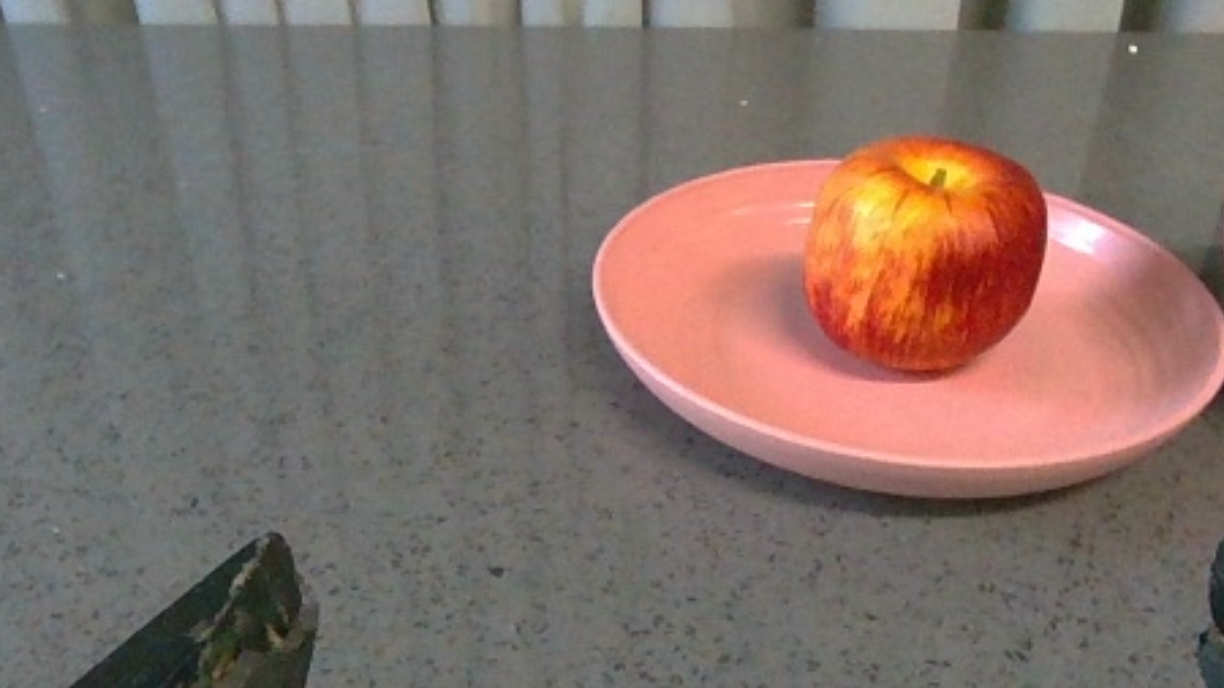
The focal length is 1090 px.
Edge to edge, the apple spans 67 mm.
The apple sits 301 mm from the camera.
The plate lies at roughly 374 mm from the camera.
